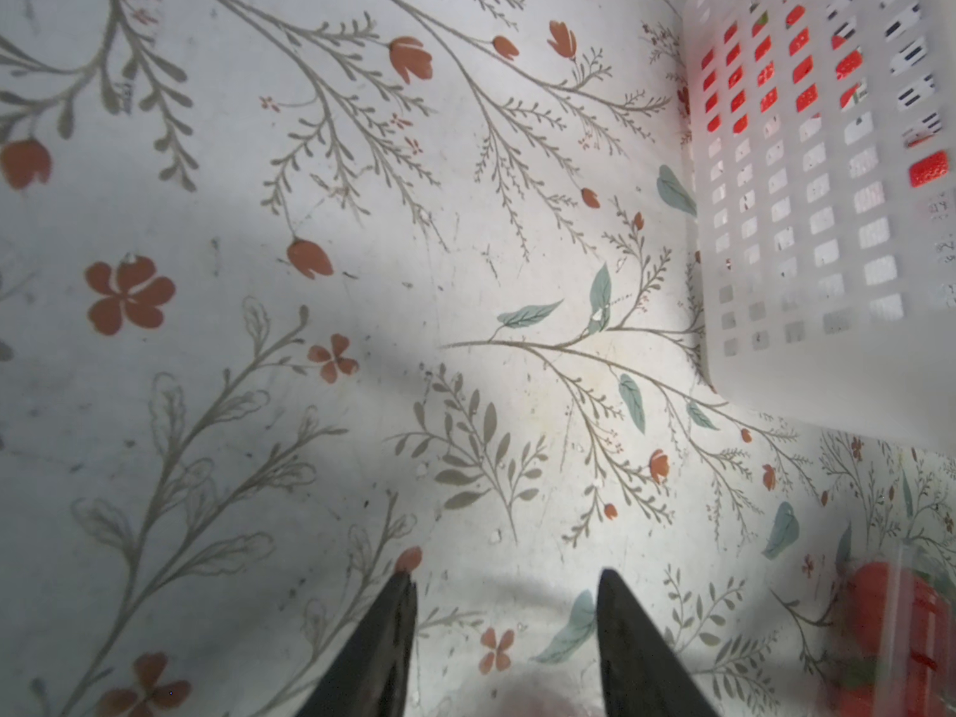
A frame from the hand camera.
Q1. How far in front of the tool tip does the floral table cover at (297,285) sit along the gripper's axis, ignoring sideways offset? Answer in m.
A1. That'd be 0.046 metres.

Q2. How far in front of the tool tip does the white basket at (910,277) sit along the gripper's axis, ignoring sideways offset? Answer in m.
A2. That'd be 0.044 metres.

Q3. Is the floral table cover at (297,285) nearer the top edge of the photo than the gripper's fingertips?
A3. Yes.

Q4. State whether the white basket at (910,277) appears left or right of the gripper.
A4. I'd say right.

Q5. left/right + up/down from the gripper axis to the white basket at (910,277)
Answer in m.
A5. The sideways and vertical offset from the gripper's axis to the white basket at (910,277) is 0.105 metres to the right and 0.054 metres up.

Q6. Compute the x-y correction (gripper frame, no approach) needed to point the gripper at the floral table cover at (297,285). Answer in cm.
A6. It's 5.4 centimetres to the left and 5.1 centimetres up in the gripper's frame.

